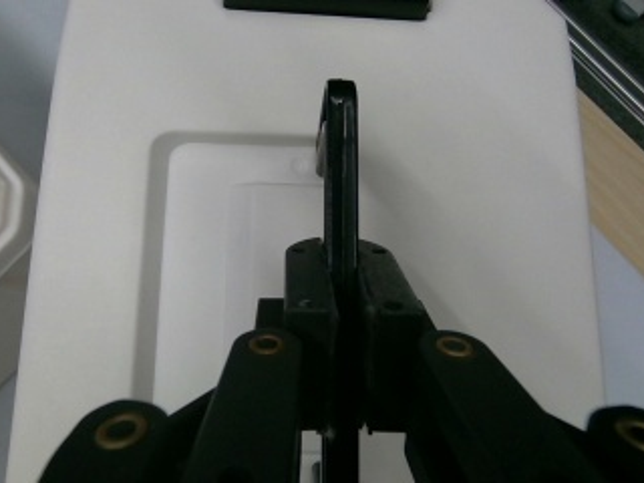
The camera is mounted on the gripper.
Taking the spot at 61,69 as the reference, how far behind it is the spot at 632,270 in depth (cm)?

about 19.4 centimetres

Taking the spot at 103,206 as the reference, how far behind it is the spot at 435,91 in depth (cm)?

about 2.7 centimetres

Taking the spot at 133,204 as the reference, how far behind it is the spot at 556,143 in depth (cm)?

about 2.9 centimetres

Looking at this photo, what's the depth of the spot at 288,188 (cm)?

about 13.4 centimetres

